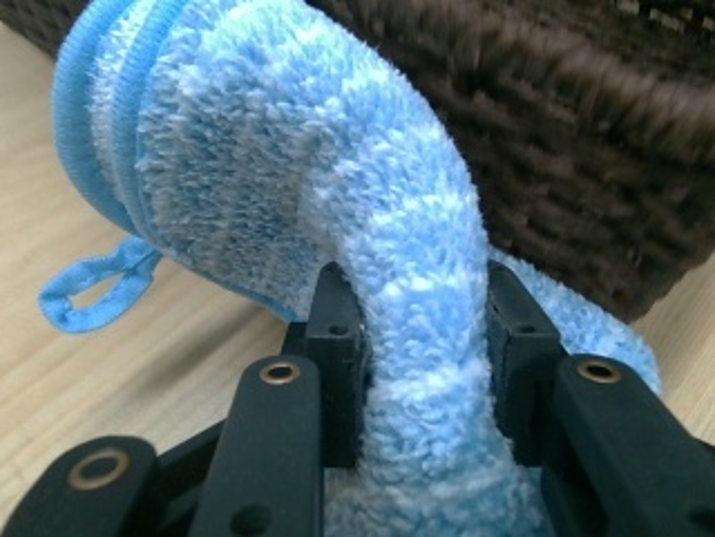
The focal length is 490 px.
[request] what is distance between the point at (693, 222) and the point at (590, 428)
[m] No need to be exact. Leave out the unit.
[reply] 0.08
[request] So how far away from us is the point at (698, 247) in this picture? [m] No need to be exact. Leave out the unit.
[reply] 0.12
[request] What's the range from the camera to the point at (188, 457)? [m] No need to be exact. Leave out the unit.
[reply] 0.07
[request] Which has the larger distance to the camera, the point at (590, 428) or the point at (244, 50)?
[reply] point at (244, 50)
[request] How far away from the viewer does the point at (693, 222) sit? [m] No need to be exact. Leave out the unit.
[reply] 0.12
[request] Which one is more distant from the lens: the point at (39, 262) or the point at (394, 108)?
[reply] point at (39, 262)
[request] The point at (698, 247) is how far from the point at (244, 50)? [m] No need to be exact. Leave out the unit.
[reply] 0.12
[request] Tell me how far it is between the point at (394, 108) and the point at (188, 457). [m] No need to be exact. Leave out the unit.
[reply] 0.06
